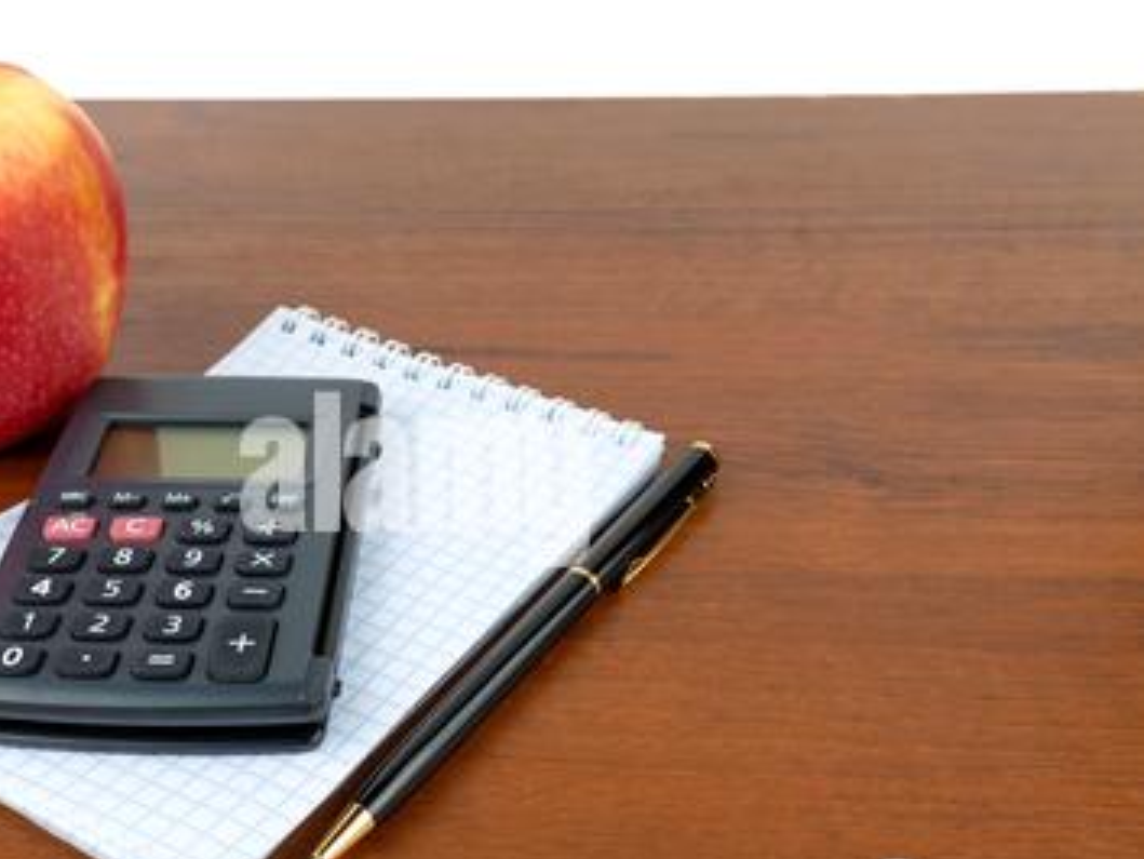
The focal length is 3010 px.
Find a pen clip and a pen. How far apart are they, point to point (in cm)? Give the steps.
Pen clip: pixel (662, 539), depth ≈ 54.8 cm
Pen: pixel (523, 646), depth ≈ 51.7 cm
Offset in the image plane ≈ 3.2 cm
Depth offset = 54.8 - 51.7 = 3.1 cm
Total distance = √(offset in the image plane² + depth offset²) = √(3.2² + 3.1²) = 4.5 cm
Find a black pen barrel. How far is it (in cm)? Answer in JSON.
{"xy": [474, 698], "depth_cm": 50.6}
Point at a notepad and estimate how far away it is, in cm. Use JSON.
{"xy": [403, 620], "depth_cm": 52.8}
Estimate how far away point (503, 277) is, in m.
0.64
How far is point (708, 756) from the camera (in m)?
0.50
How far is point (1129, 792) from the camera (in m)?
0.49
